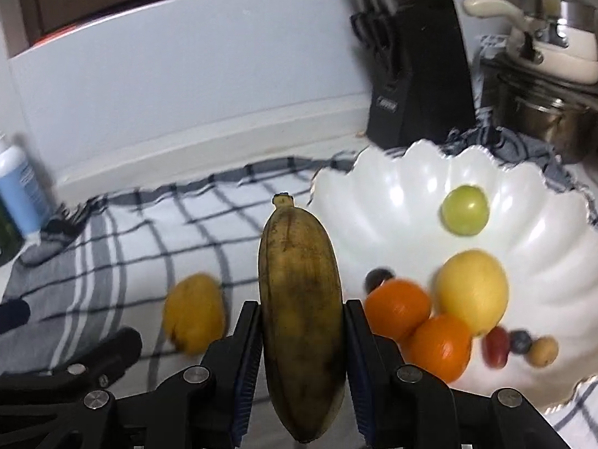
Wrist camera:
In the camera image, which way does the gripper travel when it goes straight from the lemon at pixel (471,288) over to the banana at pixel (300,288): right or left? left
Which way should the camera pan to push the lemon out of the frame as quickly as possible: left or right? left
